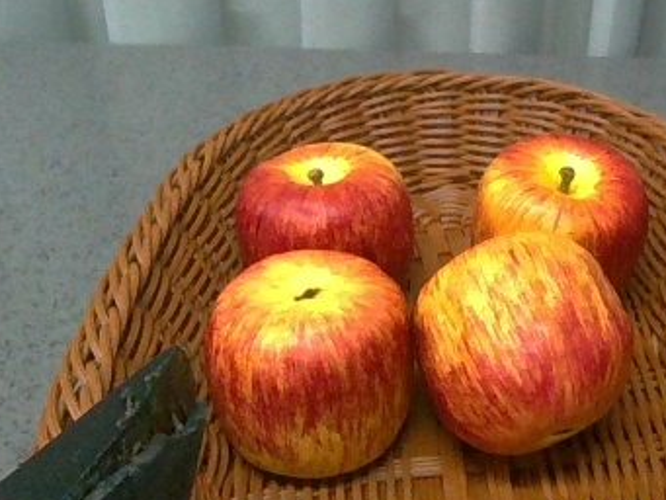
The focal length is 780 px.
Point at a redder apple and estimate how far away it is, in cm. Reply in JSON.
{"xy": [309, 331], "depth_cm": 22.9}
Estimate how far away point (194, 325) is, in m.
0.288
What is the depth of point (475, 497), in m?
0.250
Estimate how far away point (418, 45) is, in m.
0.689
